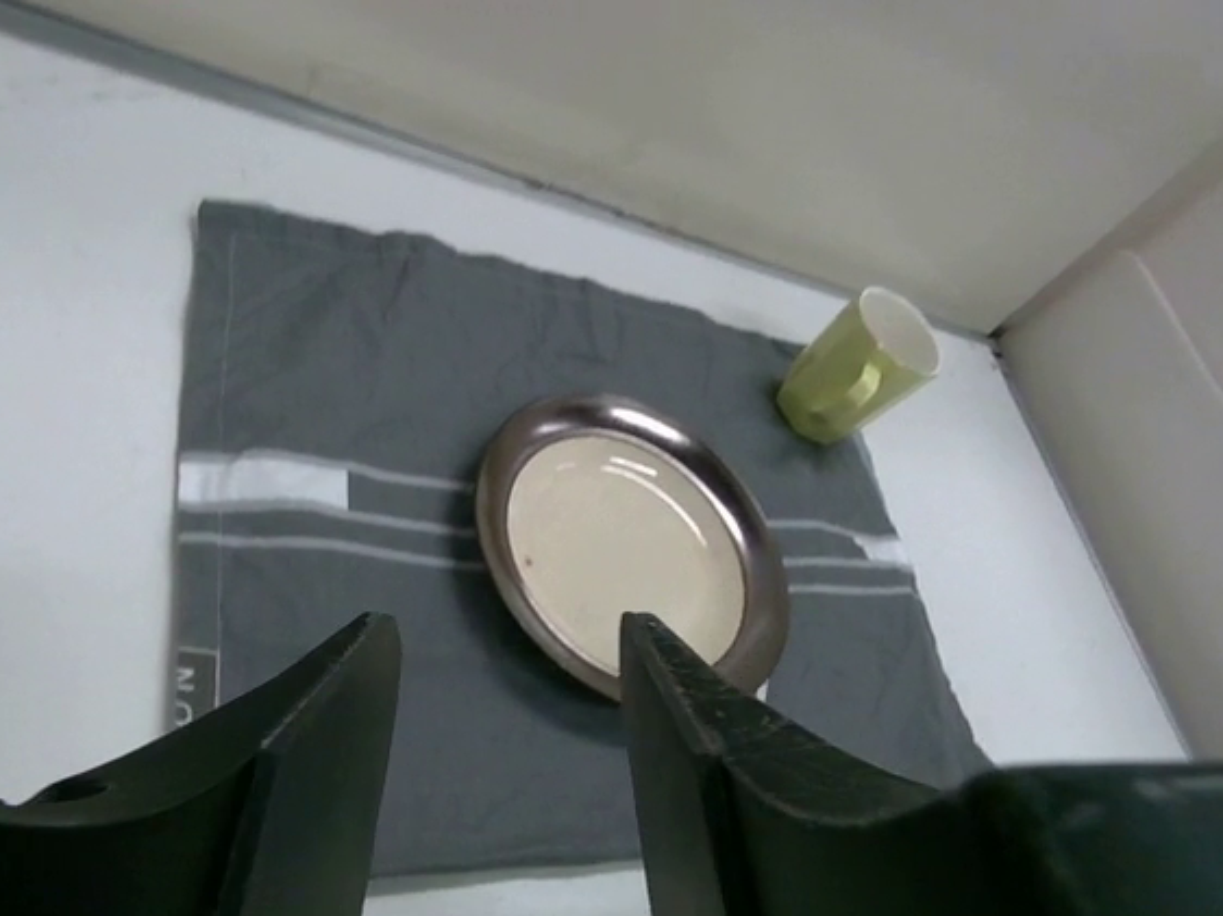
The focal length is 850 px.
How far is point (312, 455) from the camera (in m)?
0.472
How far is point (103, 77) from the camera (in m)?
0.552
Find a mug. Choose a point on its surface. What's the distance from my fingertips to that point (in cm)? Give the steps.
Where the fingertips would meet: at (503, 627), depth: about 14.9 cm
Mug: at (875, 353), depth: about 61.0 cm
Forward = object depth - fingertip depth = 61.0 - 14.9 = 46.1 cm
Right of the fingertips: about 25.0 cm
Down from the fingertips: about -14.7 cm
Distance = sqrt(forward^2 + right^2 + down^2) = sqrt(46.1^2 + 25.0^2 + (-14.7)^2) = 54.5 cm
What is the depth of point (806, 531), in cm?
63.0
